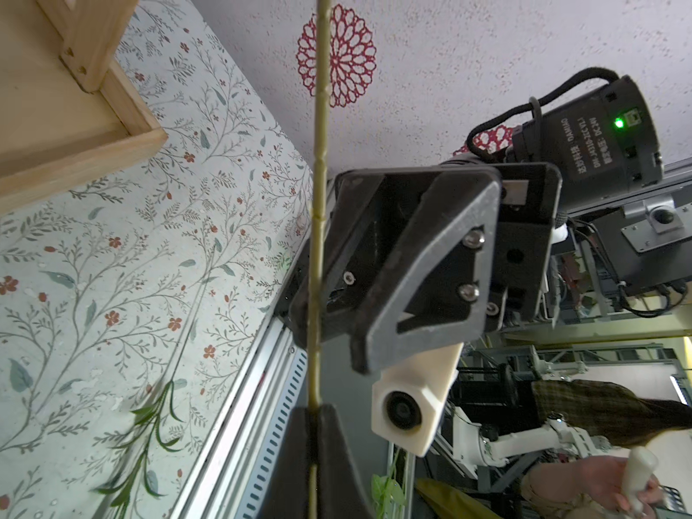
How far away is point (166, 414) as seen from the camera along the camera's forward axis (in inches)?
13.27

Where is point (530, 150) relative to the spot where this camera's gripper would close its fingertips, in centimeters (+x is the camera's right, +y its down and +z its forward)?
(12.3, -11.4, 9.8)

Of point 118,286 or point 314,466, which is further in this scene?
point 118,286

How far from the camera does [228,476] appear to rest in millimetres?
380

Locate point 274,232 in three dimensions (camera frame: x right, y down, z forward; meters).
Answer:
(-0.141, -0.049, 0.546)

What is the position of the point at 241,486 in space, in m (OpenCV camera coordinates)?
(-0.146, 0.293, 0.390)

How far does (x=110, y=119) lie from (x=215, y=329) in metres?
0.30

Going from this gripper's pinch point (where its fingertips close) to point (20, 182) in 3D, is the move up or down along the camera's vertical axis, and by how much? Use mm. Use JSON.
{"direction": "up", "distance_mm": 117}

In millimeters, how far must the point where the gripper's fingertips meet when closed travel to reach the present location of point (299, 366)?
448

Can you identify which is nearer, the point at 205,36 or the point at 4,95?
the point at 4,95

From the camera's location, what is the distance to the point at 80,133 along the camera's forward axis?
326 mm

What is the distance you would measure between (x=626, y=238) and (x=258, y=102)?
2.526ft

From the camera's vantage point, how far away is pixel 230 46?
0.60 metres

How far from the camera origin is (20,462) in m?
0.24

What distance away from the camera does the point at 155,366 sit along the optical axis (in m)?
0.34

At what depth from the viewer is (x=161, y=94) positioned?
1.388ft

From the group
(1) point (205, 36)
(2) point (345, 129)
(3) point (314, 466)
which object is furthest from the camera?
(2) point (345, 129)

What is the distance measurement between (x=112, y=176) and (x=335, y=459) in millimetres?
428

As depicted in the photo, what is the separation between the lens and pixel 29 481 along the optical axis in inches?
9.36

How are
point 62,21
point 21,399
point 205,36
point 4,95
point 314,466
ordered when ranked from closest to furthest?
1. point 314,466
2. point 21,399
3. point 4,95
4. point 62,21
5. point 205,36

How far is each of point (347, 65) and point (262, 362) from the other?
56.2cm

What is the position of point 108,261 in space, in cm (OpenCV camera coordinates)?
(-28.4, 0.3, 32.1)

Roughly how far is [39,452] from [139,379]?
9.4 cm

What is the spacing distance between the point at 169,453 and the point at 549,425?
102.3cm

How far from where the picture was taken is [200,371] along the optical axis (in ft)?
1.24

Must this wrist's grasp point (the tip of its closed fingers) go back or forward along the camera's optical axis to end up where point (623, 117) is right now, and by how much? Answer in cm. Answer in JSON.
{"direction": "forward", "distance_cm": 6.7}
